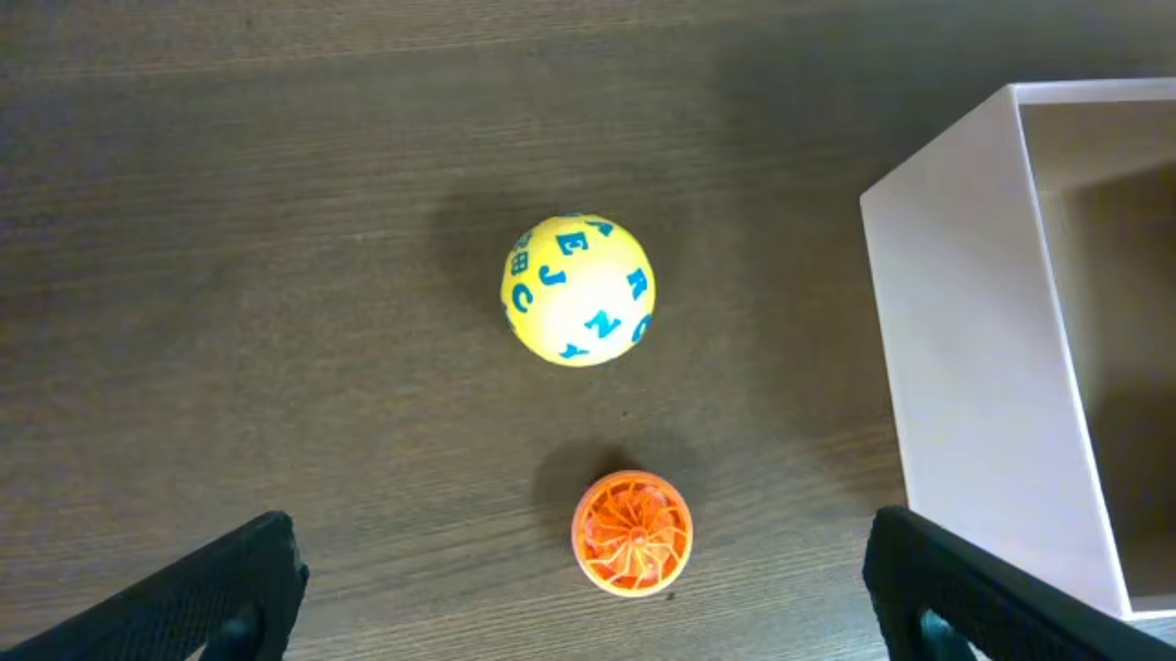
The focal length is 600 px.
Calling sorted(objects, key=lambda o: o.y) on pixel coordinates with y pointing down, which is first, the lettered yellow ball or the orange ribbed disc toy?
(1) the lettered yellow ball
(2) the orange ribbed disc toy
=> 1
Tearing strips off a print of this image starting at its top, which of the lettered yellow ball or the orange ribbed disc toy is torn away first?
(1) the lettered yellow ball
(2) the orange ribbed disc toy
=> 1
